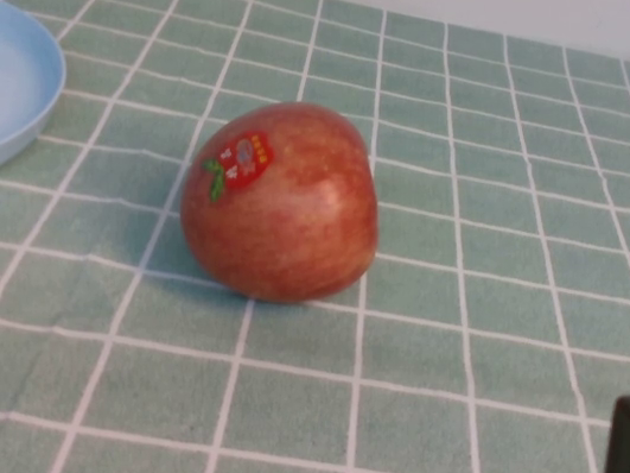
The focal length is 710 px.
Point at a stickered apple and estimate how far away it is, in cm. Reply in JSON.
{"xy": [279, 201], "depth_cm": 28.0}
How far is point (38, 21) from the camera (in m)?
0.444
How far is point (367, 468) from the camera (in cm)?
28.9
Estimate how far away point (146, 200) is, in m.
0.358
